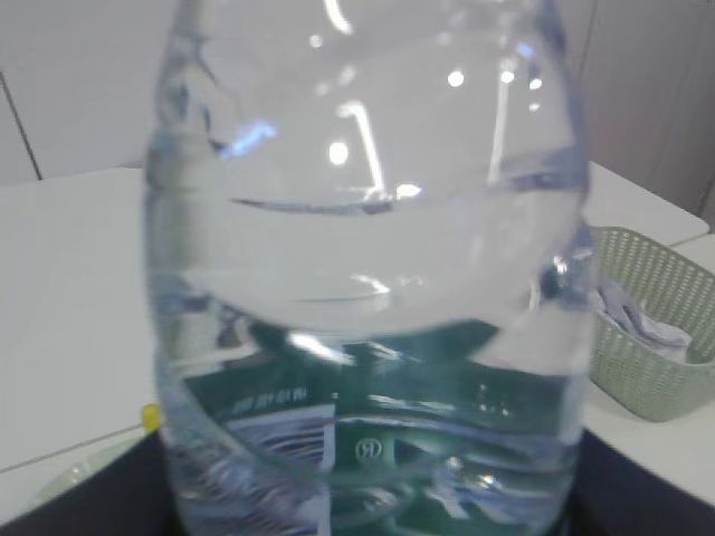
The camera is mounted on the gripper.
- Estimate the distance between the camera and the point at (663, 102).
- roughly 143.3 centimeters
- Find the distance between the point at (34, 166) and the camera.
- roughly 92.9 centimeters
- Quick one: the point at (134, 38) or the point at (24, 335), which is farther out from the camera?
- the point at (134, 38)
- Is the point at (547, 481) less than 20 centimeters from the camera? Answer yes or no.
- yes
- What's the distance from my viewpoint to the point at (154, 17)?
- roughly 88.5 centimeters
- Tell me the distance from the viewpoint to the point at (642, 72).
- roughly 134.0 centimeters
